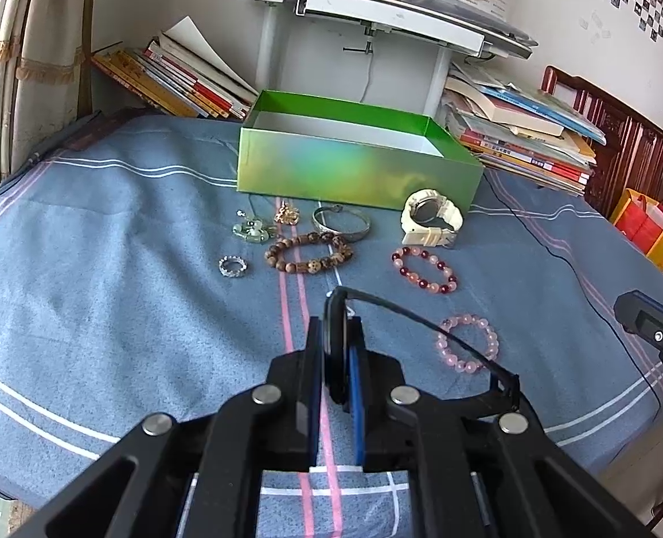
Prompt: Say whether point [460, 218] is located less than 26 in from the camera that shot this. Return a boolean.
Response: True

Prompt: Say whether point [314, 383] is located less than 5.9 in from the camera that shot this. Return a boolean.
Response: True

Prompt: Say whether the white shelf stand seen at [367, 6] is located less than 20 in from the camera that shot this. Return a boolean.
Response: True

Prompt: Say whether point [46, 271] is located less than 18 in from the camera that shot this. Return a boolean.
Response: True

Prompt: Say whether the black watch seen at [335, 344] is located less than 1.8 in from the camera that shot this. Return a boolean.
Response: False

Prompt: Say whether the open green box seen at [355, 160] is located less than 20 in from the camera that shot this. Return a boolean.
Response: True

